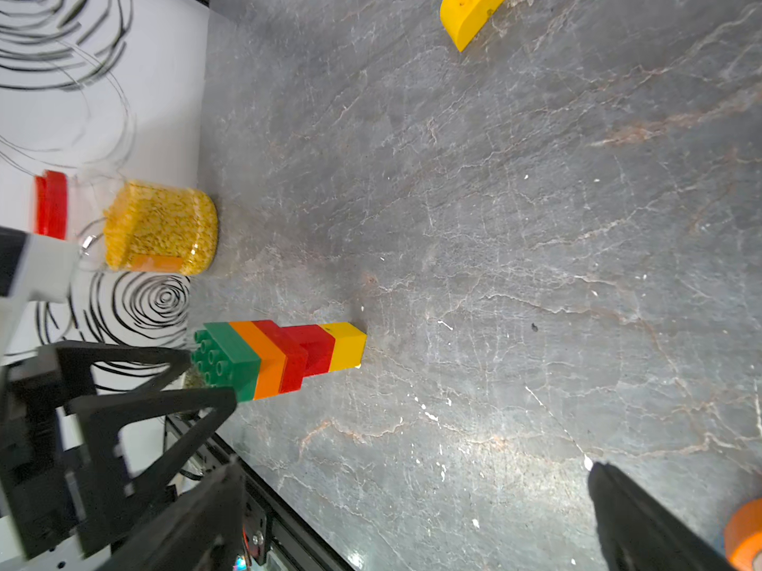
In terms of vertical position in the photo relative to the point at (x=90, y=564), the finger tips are further up.
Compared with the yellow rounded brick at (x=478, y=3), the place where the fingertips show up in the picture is lower.
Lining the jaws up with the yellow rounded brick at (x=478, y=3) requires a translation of 41 mm right and 141 mm up.
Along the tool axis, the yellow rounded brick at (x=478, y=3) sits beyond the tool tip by 255 mm.
